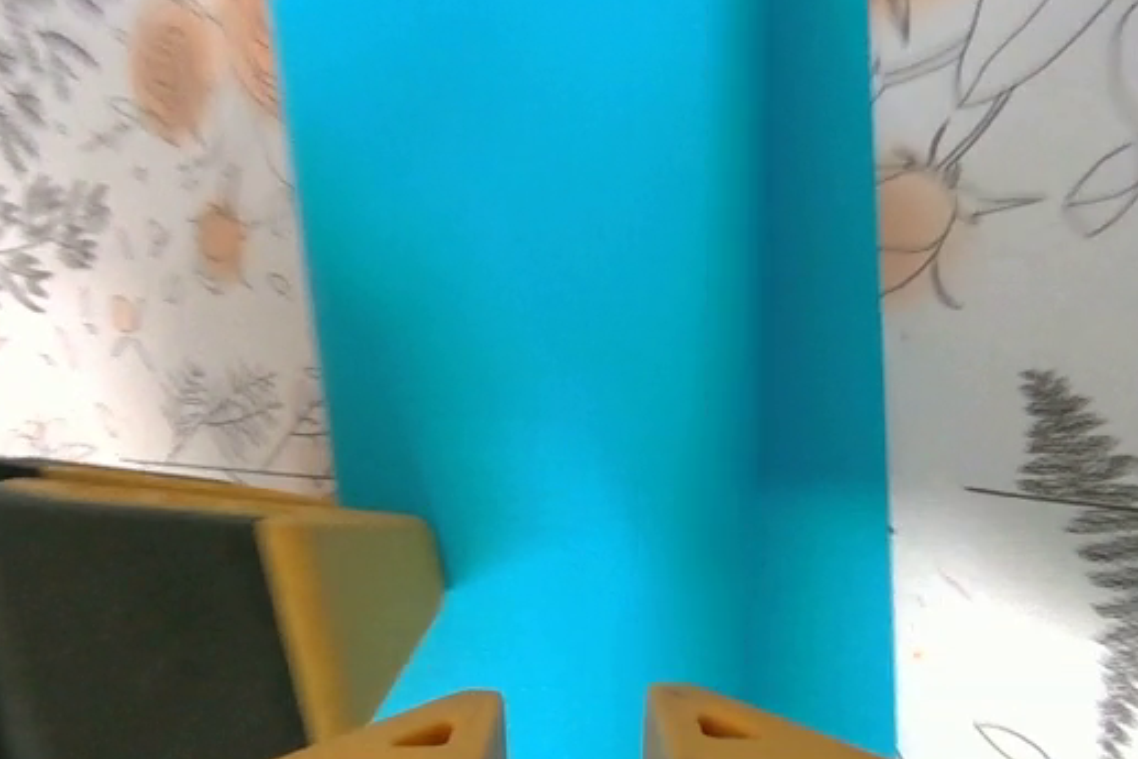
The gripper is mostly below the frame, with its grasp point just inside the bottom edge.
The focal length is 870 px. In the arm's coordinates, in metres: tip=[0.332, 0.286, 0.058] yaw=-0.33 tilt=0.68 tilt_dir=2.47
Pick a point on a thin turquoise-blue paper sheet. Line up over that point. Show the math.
Thin turquoise-blue paper sheet: pixel (580, 141)
Spot straight below the gripper: (746, 596)
Error right in the image ≈ -0.029 m
Error up in the image ≈ 0.064 m
Image right, in the arm's axes = (cos(yaw), sin(yaw)) = (cos(-0.33), sin(-0.33)) = (0.946, -0.324)
Image up, in the arm's axes = (-sin(yaw), cos(yaw)) = (0.324, 0.946)
Move = error right · image right + error up · image up = -0.029 · (0.946, -0.324) + 0.064 · (0.324, 0.946) = (-0.007, 0.070) m
Goal = tip + move = (0.332, 0.286) + (-0.007, 0.070) = (0.325, 0.356) m
Distance to move = √((-0.007)² + 0.070²) = 0.070 m
Already lined up (within 0.02 m)? 0.070 ≥ 0.02, so no
